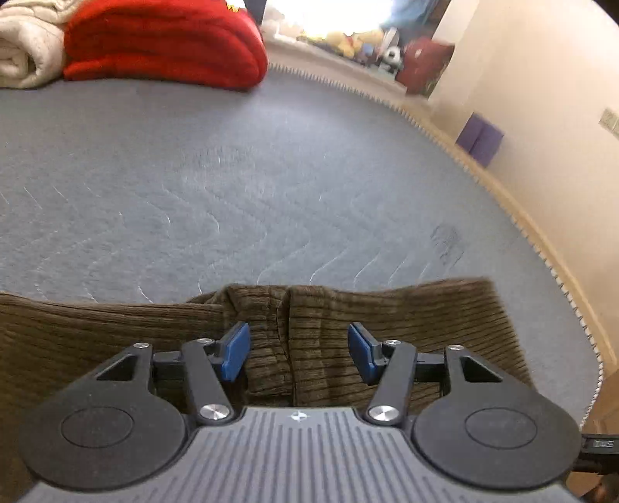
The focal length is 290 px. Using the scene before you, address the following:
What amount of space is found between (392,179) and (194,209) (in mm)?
447

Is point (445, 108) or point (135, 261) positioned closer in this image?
point (135, 261)

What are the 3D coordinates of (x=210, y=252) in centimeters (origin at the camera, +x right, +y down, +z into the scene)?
(-9.9, -0.7, 29.0)

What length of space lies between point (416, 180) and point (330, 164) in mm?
267

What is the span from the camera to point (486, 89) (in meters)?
1.190

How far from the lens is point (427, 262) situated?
0.424 meters

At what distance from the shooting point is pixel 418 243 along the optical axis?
454mm

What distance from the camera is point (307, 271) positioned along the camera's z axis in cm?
32.1

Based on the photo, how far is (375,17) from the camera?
123.4 centimetres

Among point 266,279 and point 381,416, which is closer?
point 381,416

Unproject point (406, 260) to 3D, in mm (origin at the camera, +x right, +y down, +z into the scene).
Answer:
(150, 1, 408)

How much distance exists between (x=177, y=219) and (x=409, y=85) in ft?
4.847

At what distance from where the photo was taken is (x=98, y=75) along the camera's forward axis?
18.44 inches

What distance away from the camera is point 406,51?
1251mm

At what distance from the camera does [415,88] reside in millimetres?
1259

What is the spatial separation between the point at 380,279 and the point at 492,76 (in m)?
1.641

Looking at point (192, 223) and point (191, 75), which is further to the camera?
point (191, 75)

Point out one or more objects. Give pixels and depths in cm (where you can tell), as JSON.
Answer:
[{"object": "wall", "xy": [542, 97]}, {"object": "grey quilted mattress", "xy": [232, 186], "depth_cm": 38.0}, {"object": "folded red blanket", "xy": [163, 43], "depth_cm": 46.0}, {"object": "cream blanket", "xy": [27, 50]}]
